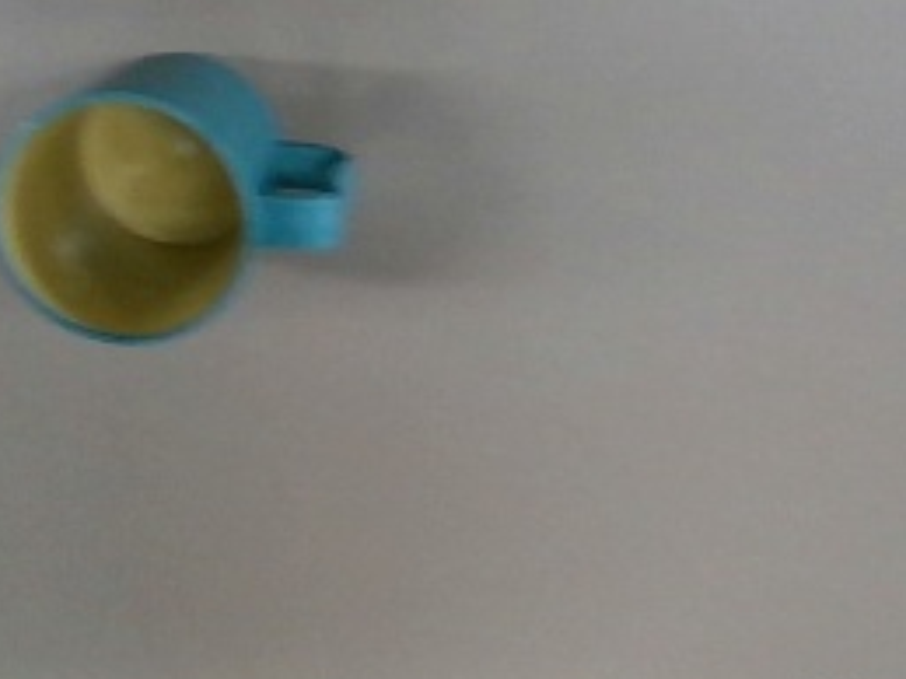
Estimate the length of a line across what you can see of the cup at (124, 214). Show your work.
True size ~ 10.2 cm
Endpoints: (11, 278), (273, 131)
Apparent size = sqrt((273 - 11)**2 + (278 - 131)**2) = 300 px
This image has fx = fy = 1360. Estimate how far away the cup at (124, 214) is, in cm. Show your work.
Distance = focal length * true size / apparent size = 1360 * 10.2 / 300 = 46.2 cm
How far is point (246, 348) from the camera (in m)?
0.532
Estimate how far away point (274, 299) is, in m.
0.525
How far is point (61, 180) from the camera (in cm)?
46.4
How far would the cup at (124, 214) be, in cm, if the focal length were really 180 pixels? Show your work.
Distance = focal length * true size / apparent size = 180 * 10.2 / 300 = 6.1 cm
